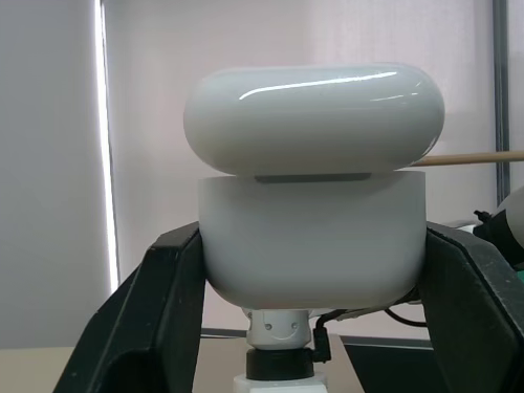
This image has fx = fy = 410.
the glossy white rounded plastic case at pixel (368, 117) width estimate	2.0 centimeters
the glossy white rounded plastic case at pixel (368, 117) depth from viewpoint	7.2 centimeters
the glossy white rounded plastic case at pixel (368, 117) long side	4.8 centimeters
